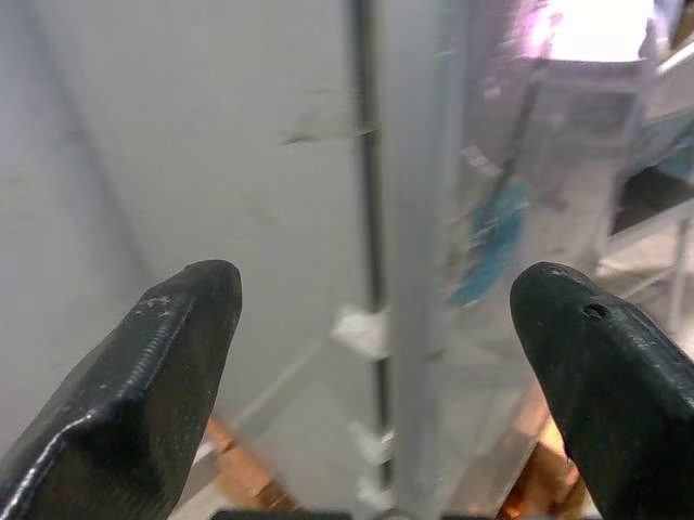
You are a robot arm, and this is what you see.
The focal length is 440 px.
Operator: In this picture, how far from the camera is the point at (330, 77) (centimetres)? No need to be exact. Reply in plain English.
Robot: The point at (330, 77) is at a depth of 19 centimetres.
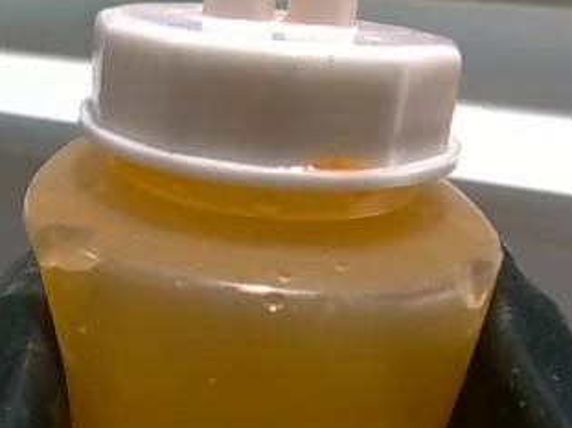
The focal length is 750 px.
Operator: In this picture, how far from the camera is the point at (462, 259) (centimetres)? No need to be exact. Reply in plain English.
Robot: The point at (462, 259) is at a depth of 7 centimetres.
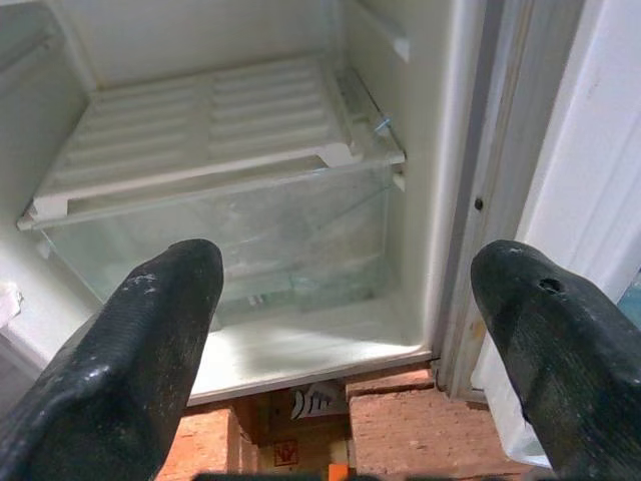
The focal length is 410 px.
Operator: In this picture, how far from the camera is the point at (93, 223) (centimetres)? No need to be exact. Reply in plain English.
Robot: The point at (93, 223) is at a depth of 40 centimetres.
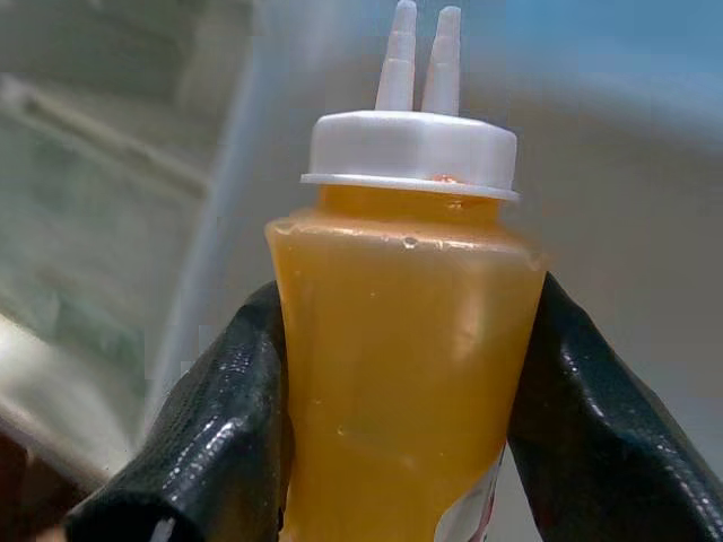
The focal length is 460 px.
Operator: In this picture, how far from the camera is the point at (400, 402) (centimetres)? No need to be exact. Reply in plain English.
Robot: The point at (400, 402) is at a depth of 7 centimetres.
